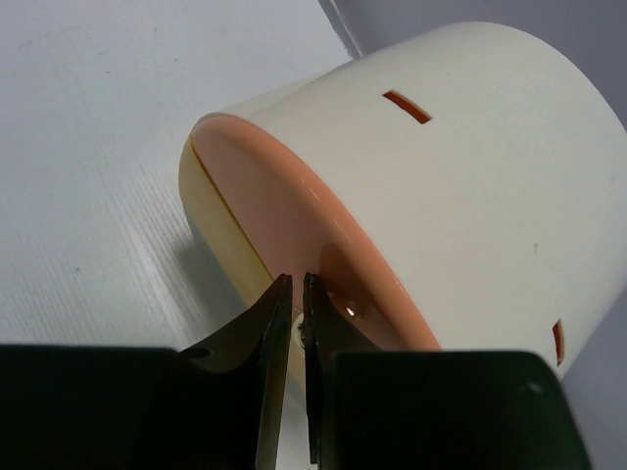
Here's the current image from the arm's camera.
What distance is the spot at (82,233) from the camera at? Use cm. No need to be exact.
The depth is 32 cm.

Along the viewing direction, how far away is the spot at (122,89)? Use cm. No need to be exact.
Around 36 cm.

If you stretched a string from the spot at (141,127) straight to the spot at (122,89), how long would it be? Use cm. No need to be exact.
Roughly 4 cm.

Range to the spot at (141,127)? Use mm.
I'd say 354 mm.

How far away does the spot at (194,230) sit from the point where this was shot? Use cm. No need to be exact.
It's roughly 35 cm from the lens.

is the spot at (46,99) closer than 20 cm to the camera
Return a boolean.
false

